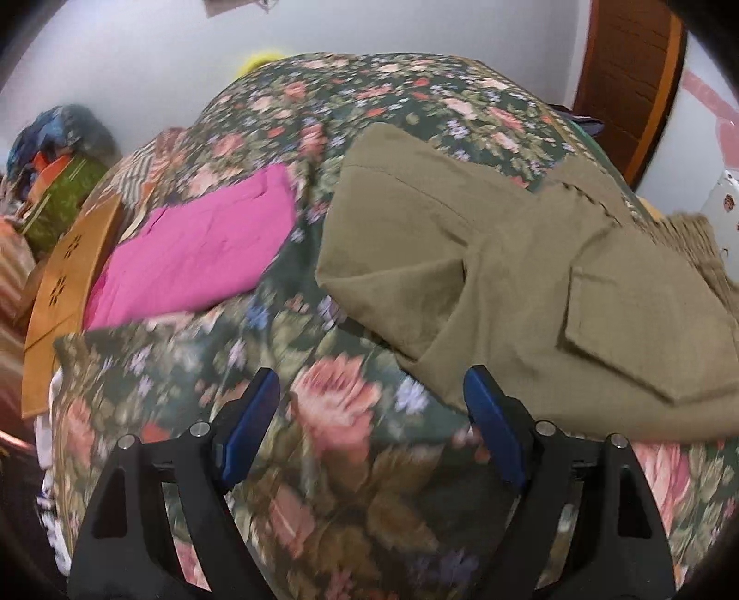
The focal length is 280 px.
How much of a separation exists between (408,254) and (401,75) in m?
0.430

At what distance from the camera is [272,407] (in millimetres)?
97

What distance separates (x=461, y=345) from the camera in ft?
0.390

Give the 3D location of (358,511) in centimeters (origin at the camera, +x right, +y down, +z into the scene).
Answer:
(-0.6, 9.1, 9.6)

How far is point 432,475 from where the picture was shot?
0.096 meters

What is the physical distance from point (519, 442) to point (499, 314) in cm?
6.9

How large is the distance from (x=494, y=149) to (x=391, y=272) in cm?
22.1

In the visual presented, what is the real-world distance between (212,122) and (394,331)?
547 mm

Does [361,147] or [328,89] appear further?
[328,89]

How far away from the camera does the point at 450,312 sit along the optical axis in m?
0.132

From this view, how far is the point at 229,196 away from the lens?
26.1 cm

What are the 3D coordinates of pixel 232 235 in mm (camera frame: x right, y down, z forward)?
(-124, -56, 228)

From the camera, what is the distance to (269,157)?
338mm

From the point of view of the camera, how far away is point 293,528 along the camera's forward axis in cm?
9.9

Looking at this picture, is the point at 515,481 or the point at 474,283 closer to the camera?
the point at 515,481

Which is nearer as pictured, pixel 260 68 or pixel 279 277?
pixel 279 277

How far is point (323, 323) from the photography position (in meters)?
0.166

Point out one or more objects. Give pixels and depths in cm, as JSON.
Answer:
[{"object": "bed", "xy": [323, 461], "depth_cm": 11.4}]
